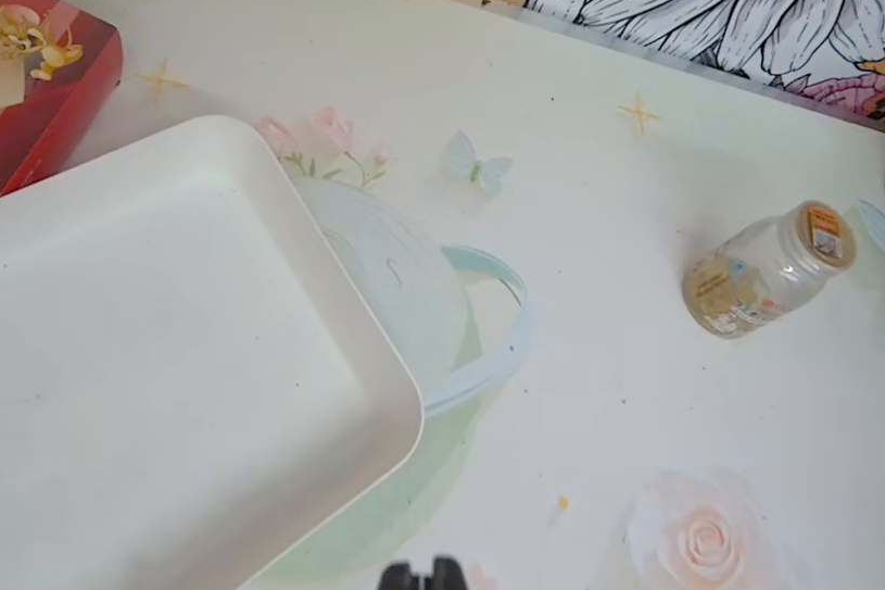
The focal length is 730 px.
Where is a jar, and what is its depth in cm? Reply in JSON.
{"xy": [772, 265], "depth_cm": 41.4}
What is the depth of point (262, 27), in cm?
46.1
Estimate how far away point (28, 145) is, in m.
0.333
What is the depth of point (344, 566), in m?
0.334
